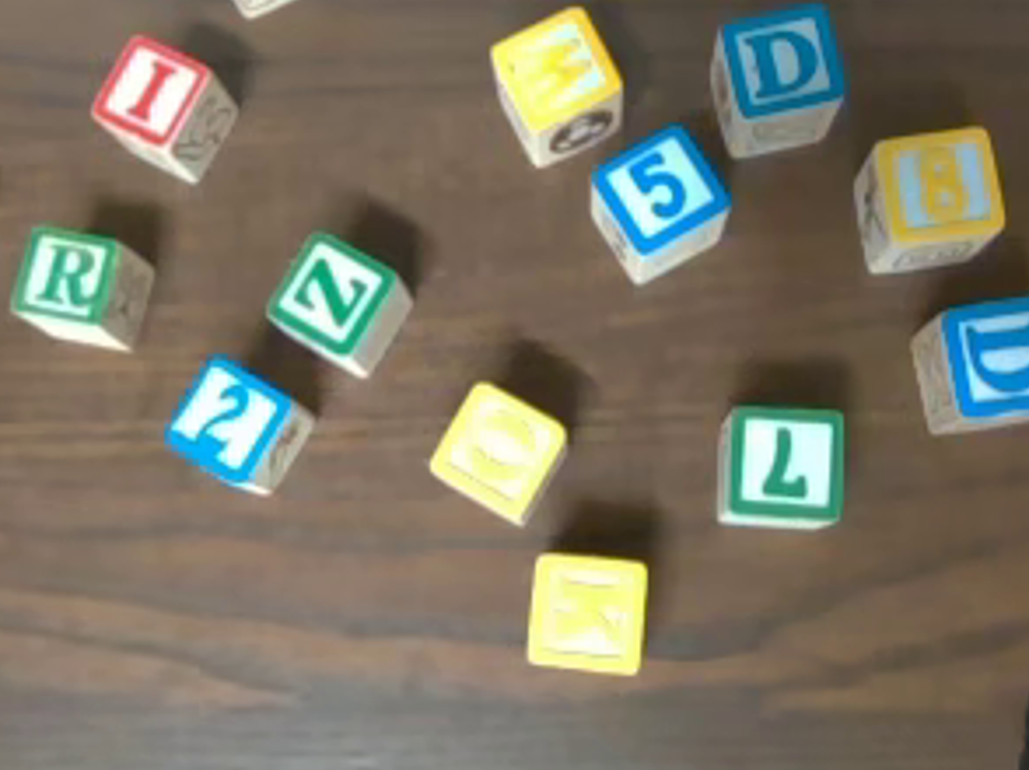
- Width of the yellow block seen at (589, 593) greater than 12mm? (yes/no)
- Yes.
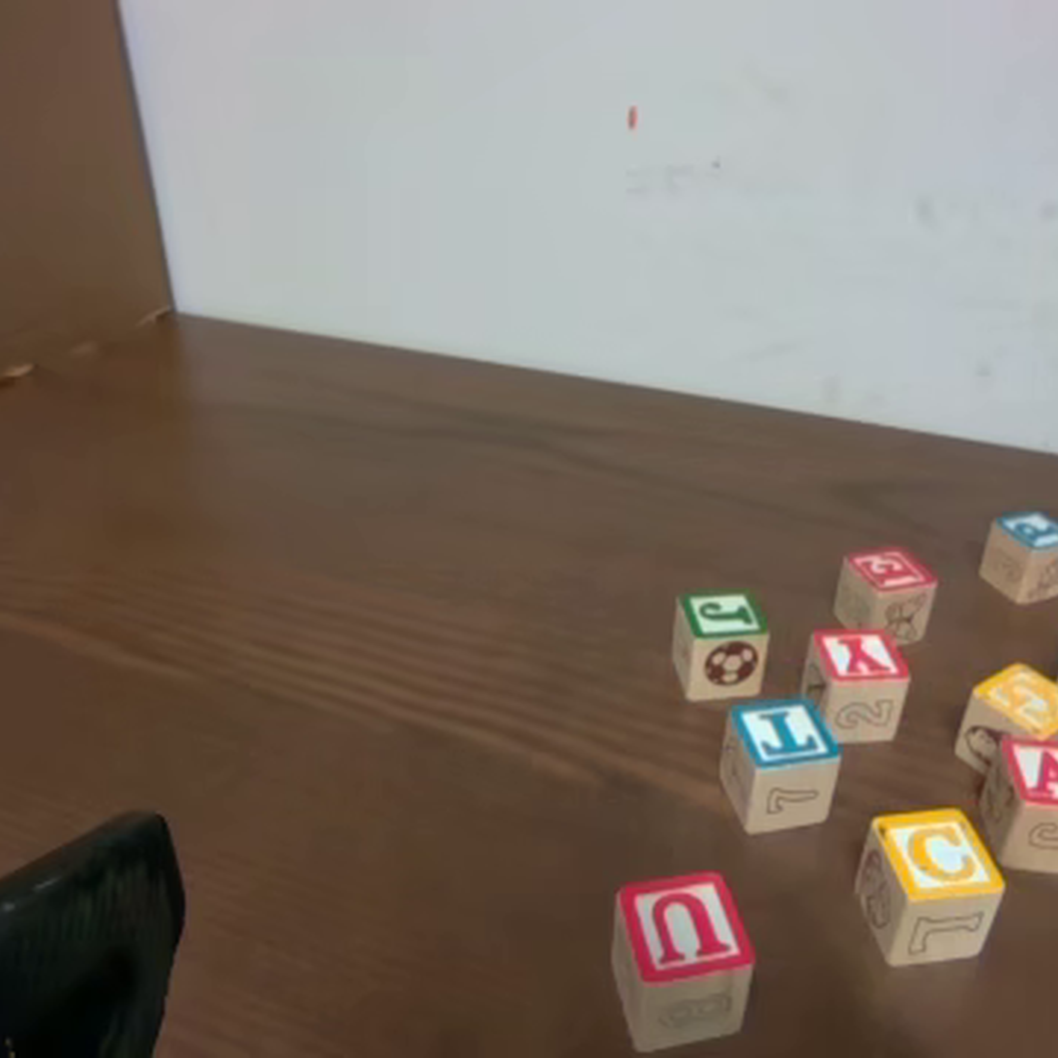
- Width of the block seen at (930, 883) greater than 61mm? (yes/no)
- No.
